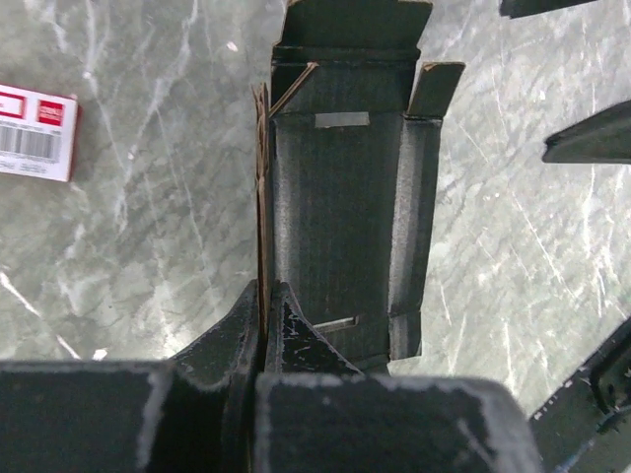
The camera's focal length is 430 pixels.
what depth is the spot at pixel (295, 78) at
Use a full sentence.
The spot at pixel (295, 78) sits 196 mm from the camera.
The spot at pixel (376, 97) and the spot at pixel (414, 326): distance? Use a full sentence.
Taking depth into account, the spot at pixel (376, 97) and the spot at pixel (414, 326) are 150 mm apart.
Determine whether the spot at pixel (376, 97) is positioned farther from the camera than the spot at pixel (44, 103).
yes
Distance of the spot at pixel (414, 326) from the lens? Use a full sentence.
The spot at pixel (414, 326) lies at roughly 284 mm from the camera.
